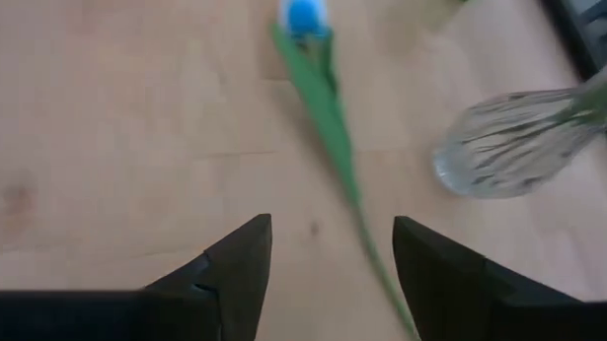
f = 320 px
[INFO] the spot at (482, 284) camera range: 0.062 m
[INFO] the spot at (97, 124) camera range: 0.164 m
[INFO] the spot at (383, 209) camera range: 0.204 m
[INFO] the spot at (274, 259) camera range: 0.172 m
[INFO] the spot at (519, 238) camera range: 0.232 m
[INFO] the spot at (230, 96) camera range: 0.198 m
